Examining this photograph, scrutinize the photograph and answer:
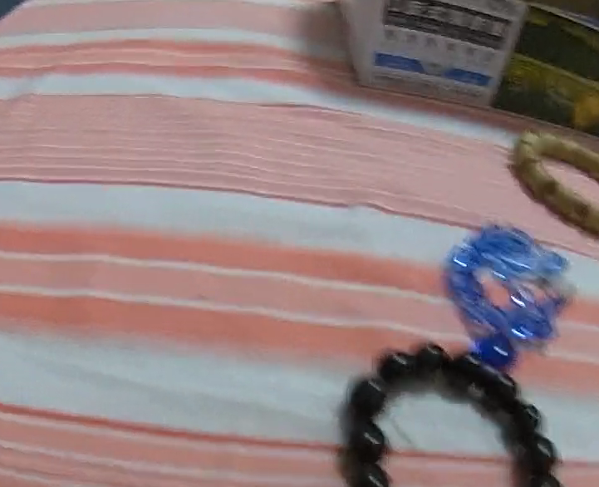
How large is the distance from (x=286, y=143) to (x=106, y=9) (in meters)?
0.262

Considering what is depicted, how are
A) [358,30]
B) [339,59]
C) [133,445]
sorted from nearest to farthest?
1. [133,445]
2. [358,30]
3. [339,59]

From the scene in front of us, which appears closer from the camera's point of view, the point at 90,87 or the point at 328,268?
the point at 328,268

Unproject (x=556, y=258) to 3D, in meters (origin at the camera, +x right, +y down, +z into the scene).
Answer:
(0.112, 0.002, 0.206)

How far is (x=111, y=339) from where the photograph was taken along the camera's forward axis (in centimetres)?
15.0

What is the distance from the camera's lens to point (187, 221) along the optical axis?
19.3 centimetres

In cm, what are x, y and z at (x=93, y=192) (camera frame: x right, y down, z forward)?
(-8.5, -2.4, 20.1)

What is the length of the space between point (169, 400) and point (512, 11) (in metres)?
0.280

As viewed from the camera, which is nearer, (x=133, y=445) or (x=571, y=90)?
(x=133, y=445)

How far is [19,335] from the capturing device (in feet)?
0.479

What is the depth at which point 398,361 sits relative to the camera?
0.491ft

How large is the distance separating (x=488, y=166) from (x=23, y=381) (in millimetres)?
235

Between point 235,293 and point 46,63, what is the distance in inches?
9.47

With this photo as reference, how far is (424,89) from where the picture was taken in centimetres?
30.8

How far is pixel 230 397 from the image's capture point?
5.52 inches

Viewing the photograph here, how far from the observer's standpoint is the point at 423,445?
136mm

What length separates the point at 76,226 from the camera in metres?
0.185

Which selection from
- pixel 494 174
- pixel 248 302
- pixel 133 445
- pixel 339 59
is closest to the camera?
pixel 133 445

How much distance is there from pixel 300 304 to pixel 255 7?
32.3cm

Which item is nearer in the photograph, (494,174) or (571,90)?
(494,174)

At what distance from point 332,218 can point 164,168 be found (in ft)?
0.251

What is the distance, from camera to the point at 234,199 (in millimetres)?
206

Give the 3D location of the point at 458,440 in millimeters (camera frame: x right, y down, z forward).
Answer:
(48, 57, 138)
